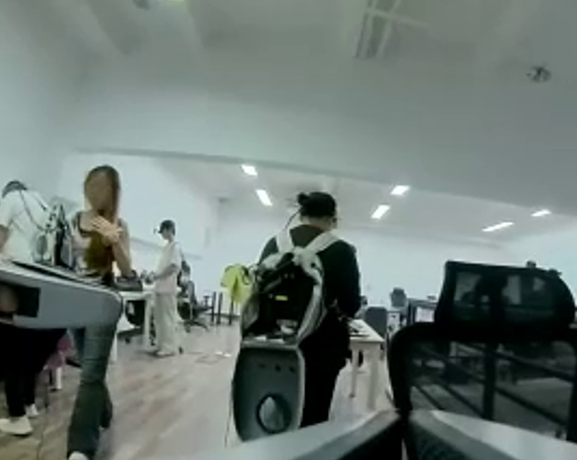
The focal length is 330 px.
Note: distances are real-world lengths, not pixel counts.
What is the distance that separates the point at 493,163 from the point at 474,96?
662mm

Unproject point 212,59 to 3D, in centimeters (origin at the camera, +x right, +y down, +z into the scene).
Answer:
(-78.1, -157.7, 304.5)

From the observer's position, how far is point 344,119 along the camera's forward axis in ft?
9.189

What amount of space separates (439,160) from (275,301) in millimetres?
2081

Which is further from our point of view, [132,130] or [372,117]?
[132,130]

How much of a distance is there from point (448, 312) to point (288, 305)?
84.6 cm

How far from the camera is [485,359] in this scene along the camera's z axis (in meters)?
0.564

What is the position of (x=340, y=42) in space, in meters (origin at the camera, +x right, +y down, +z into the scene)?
(0.366, -1.688, 2.724)

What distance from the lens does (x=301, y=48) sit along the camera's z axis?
2884 mm

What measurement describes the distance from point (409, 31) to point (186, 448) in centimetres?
355.6

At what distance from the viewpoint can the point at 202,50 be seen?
305.3 cm

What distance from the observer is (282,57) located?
2.916 meters

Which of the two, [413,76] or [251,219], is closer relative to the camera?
[413,76]

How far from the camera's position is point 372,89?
273.4 centimetres

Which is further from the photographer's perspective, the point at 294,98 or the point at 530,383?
the point at 294,98

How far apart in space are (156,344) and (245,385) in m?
3.475

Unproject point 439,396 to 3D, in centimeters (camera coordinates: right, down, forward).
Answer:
(27.8, 33.5, 54.7)

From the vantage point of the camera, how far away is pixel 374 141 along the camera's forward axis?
275.4 centimetres

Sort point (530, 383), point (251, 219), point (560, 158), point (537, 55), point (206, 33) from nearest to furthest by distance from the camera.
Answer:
point (530, 383) → point (537, 55) → point (560, 158) → point (206, 33) → point (251, 219)

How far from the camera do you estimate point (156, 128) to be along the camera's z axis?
3140mm

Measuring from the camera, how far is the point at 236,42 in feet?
9.877

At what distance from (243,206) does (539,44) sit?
422.3 centimetres

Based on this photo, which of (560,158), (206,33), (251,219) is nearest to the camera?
(560,158)
